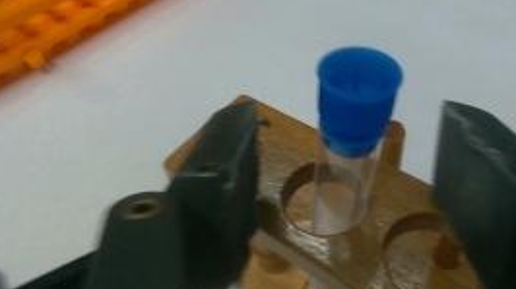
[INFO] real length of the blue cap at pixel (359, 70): 2.2 cm
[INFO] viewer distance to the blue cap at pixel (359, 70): 8.2 cm
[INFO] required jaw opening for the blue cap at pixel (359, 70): 1.4 cm
